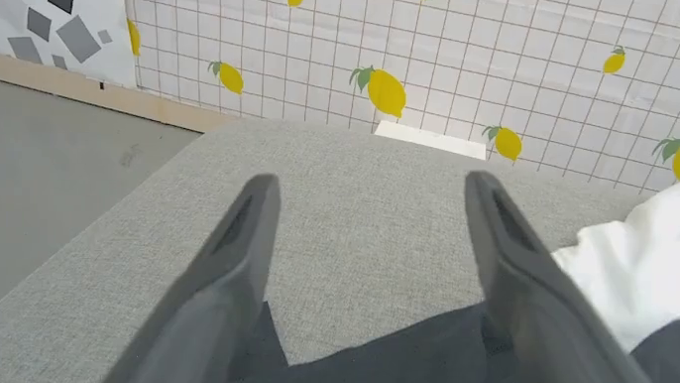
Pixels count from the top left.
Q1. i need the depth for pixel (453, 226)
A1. approximately 13.8 inches

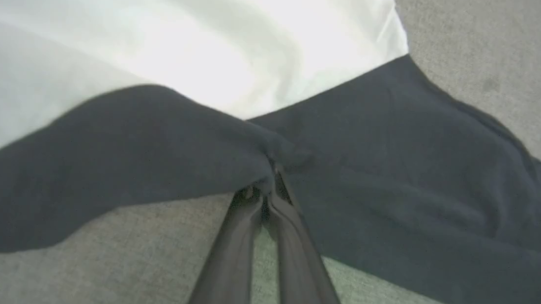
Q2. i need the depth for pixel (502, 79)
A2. approximately 5.4 inches

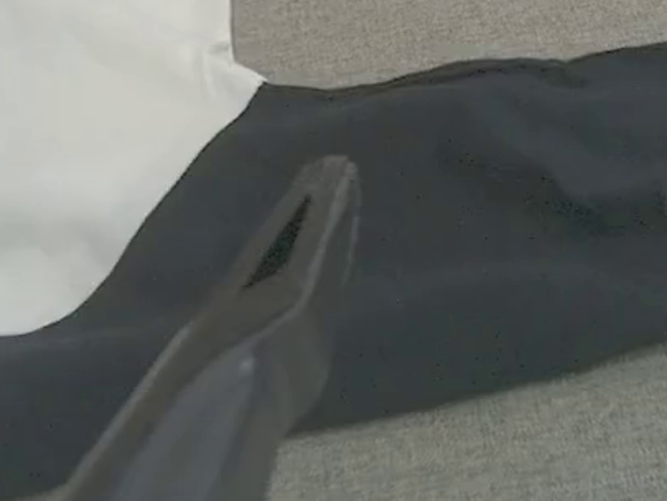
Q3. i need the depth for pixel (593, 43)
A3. approximately 8.5 inches

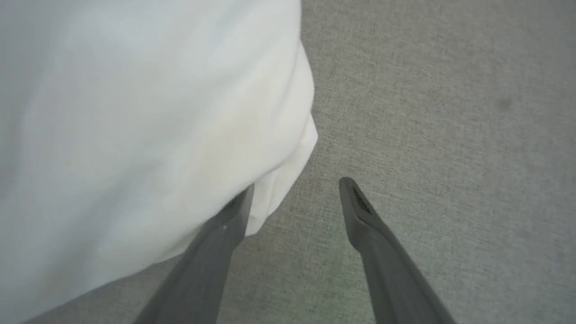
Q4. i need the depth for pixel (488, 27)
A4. approximately 5.5 inches

